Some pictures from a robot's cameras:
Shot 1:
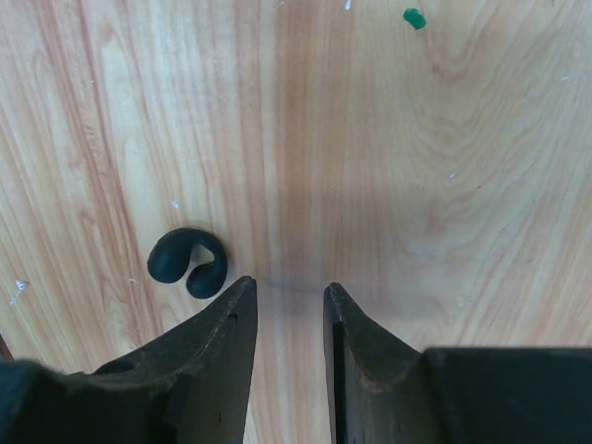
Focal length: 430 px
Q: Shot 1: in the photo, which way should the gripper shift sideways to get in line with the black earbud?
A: left
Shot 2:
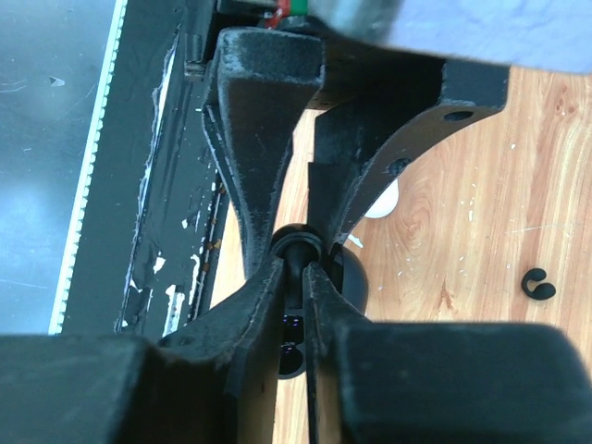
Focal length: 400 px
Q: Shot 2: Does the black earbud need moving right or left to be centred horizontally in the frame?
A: left
